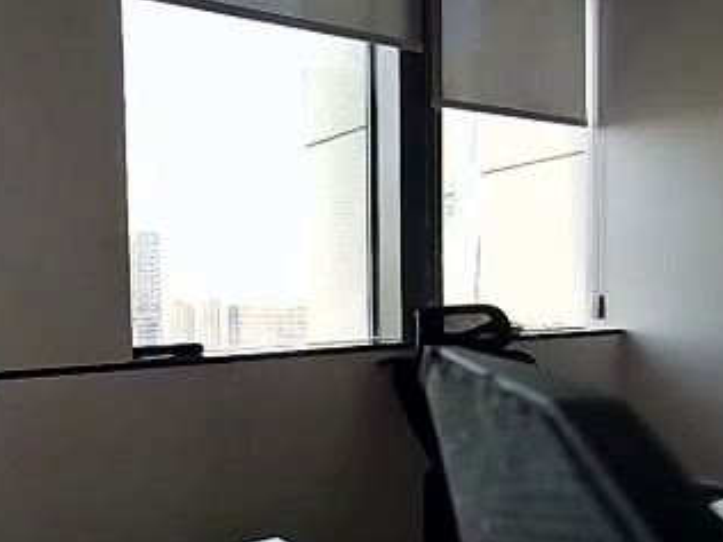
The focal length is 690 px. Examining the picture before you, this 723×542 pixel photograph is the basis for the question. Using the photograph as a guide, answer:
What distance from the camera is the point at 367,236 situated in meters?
2.12

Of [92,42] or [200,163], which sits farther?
[200,163]

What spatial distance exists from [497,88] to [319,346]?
1116 millimetres

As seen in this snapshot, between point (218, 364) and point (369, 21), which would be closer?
point (218, 364)

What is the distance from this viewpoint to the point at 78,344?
1.40 meters

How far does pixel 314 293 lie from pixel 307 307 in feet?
0.15

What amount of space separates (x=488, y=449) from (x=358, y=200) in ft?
6.66

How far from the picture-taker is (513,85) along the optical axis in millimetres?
2452

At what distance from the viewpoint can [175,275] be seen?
1685 mm

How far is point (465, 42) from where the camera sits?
231.8 centimetres

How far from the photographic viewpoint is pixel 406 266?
2117mm

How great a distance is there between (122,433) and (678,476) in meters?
1.48

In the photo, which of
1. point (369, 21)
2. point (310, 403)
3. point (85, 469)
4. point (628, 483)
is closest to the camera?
point (628, 483)

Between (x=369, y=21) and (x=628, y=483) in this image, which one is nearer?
(x=628, y=483)

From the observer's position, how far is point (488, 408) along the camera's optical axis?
0.290 feet

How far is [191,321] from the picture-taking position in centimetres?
170.4

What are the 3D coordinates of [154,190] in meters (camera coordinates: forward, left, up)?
(1.667, 0.507, 0.200)

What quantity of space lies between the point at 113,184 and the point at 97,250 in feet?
0.50

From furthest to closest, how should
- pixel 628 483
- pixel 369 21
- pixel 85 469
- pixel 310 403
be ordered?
pixel 369 21 → pixel 310 403 → pixel 85 469 → pixel 628 483

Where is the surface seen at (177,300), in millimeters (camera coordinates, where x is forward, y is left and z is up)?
(1684, 457, -72)

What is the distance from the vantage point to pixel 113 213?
146.9cm

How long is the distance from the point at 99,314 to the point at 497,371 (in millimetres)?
1467

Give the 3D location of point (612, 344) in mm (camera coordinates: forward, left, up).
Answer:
(2539, -821, -255)
